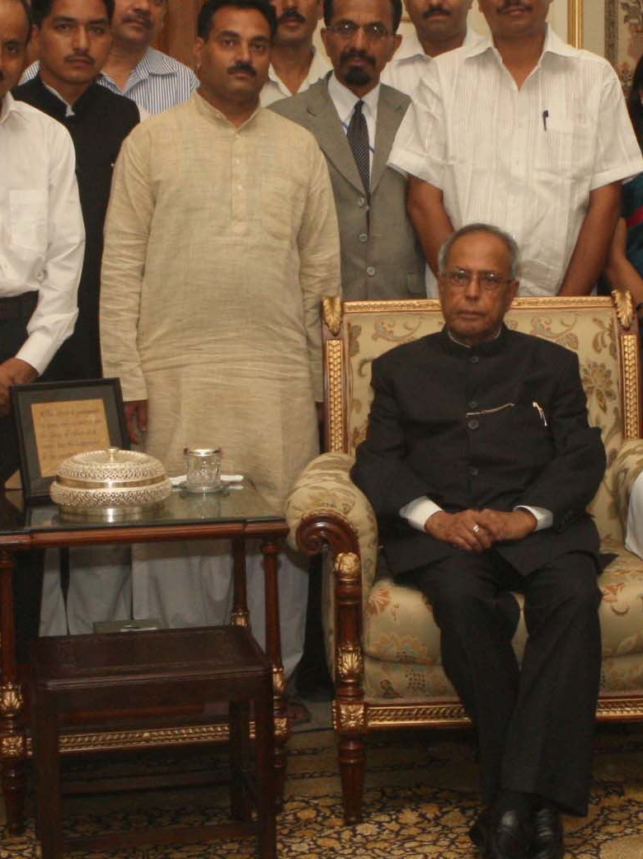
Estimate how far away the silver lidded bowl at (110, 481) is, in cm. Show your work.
Endpoints: (50, 497), (169, 478)
Physical size ~ 24.5 cm
Size in pixels = sqrt((169 - 50)**2 + (497 - 478)**2) = 121 px
Focal length ~ 1550 px
Depth = focal length * physical size / size in pixels = 1550 * 24.5 / 121 = 313.8 cm
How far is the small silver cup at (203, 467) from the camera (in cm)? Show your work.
Endpoints: (203, 447), (203, 493)
Physical size ~ 9.9 cm
Size in pixels = 493 - 447 = 46 px
Depth = focal length * physical size / size in pixels = 1550 * 9.9 / 46 = 333.6 cm
